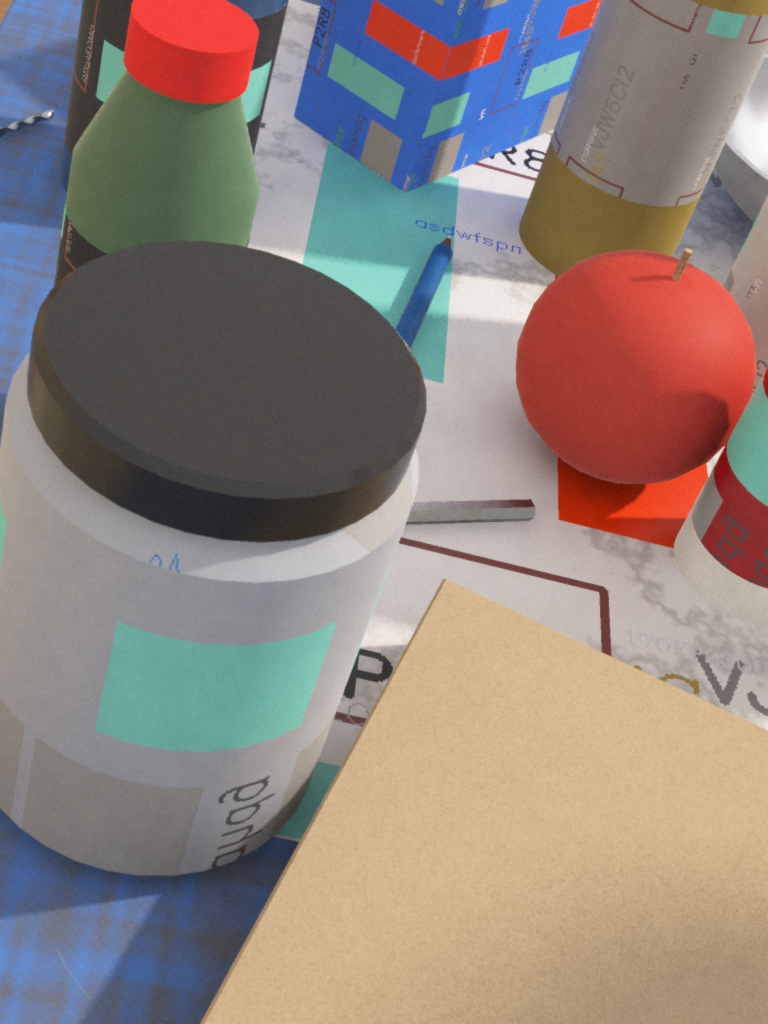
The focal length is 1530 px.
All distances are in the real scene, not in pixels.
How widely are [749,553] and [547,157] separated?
0.642 feet

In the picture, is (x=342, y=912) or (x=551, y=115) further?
(x=551, y=115)

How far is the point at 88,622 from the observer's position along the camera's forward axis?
291mm

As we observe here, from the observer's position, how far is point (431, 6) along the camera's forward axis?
55.1 cm

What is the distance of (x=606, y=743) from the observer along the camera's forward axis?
1.234 feet

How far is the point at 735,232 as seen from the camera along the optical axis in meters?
0.641

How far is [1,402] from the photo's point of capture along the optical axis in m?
0.452

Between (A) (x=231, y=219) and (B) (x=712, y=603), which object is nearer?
(A) (x=231, y=219)

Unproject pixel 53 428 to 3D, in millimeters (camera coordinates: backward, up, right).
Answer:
(-278, 15, -60)

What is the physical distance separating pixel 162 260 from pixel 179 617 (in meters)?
0.075

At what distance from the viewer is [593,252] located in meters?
0.568

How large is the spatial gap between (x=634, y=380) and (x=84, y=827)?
211 mm

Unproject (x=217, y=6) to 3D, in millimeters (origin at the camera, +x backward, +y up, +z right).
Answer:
(-366, 121, -40)

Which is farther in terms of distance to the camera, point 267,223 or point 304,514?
point 267,223

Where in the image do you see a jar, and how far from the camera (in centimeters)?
(191, 546), 27.7 centimeters

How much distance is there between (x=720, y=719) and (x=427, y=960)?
113 mm

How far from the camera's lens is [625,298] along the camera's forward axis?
1.492 feet

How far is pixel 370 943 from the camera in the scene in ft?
1.046
